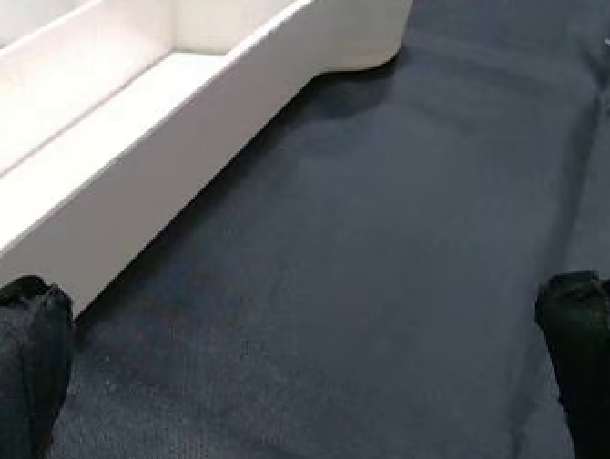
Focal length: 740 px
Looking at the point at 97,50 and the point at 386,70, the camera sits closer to the point at 97,50.
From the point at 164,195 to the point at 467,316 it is 9 centimeters.
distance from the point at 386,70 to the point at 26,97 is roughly 15 centimeters
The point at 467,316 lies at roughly 20 centimeters from the camera.
